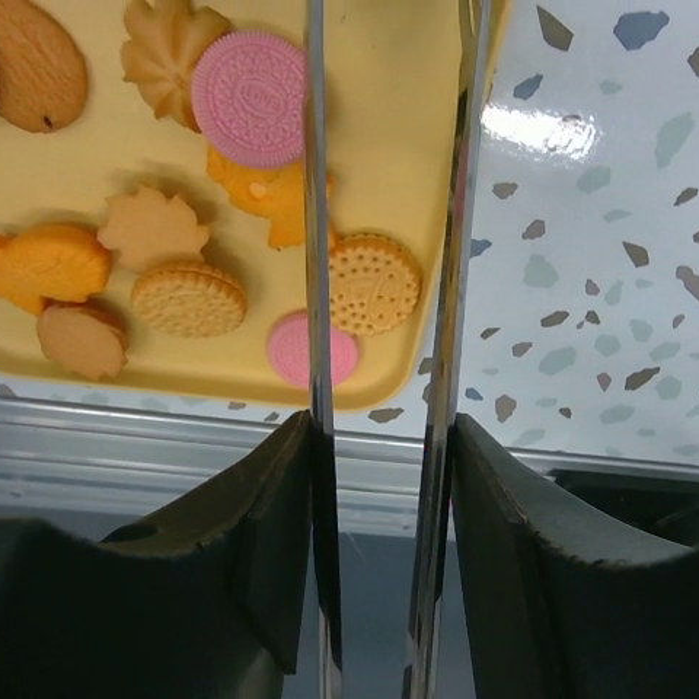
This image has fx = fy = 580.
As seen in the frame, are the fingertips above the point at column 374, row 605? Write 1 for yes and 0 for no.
1.
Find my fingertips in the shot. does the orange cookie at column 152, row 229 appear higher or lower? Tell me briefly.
The orange cookie at column 152, row 229 is higher in the shot.
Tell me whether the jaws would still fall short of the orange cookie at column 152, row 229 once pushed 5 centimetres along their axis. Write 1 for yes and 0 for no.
1
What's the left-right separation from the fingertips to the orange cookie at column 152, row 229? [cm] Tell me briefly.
9.3 centimetres left, roughly.
